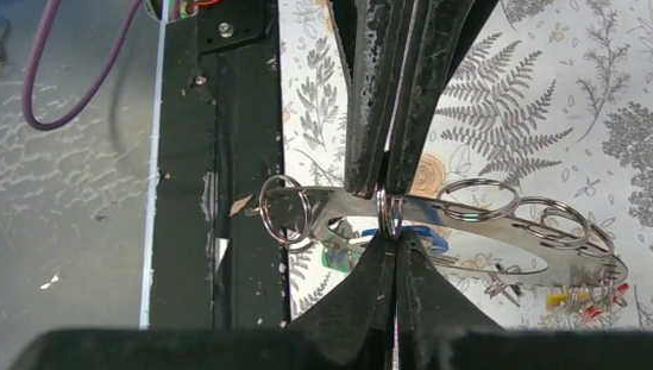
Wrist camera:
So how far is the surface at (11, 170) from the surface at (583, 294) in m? 0.545 meters
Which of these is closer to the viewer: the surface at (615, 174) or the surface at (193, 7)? the surface at (615, 174)
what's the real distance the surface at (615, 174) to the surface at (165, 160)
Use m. 0.379 meters
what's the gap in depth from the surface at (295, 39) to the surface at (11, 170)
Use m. 0.076 meters
